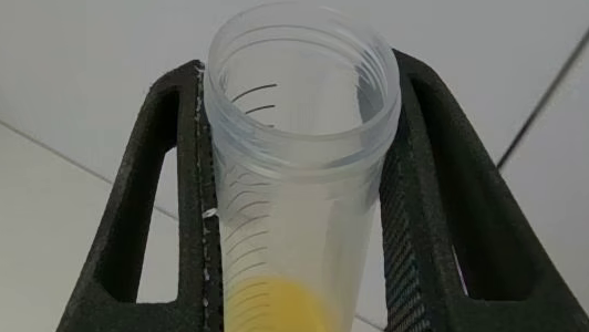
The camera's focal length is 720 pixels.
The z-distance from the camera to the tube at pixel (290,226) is twelve centimetres.
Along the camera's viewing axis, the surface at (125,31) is forty-three centimetres out.
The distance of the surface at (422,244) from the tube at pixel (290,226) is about three centimetres.
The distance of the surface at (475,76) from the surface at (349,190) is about twenty-seven centimetres.
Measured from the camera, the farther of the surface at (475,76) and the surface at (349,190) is the surface at (475,76).
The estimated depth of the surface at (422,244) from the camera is nine centimetres.
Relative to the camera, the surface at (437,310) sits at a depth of eight centimetres.
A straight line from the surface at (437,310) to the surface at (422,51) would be thirty centimetres long.
